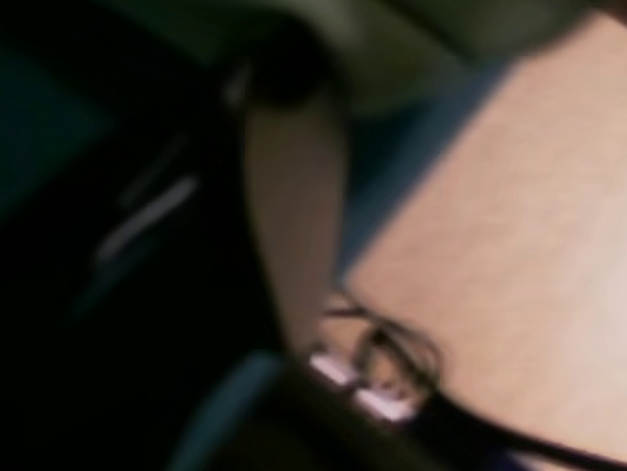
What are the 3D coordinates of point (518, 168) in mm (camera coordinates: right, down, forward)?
(248, -79, 1000)

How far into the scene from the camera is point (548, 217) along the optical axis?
1.025 metres

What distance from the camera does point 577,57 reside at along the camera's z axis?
0.999 meters

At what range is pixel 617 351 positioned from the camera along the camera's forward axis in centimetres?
109.3

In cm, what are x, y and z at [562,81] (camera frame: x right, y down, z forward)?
(30.7, -19.1, 99.9)

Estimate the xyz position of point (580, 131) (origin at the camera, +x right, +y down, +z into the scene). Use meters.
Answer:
(0.337, -0.129, 1.018)

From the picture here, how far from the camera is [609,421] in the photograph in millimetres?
1107

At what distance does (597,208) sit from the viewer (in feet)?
3.427

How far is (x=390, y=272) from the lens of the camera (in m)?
0.977

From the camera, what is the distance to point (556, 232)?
1031 millimetres

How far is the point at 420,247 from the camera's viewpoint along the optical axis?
3.215ft

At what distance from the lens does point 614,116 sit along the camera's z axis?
1.030m
